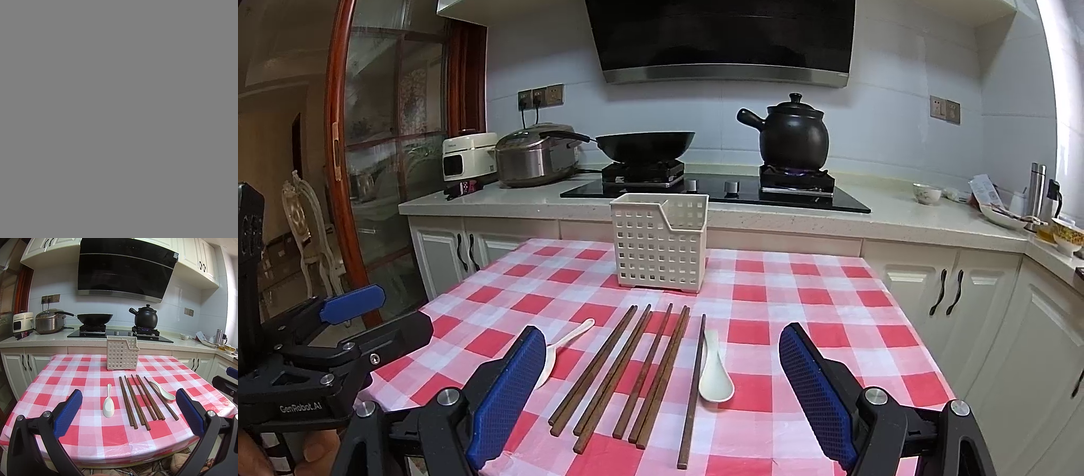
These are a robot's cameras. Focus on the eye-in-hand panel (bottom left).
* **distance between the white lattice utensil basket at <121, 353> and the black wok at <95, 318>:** 46.3cm.
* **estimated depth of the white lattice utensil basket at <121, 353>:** 49.7cm.
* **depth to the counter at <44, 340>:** 64.1cm.
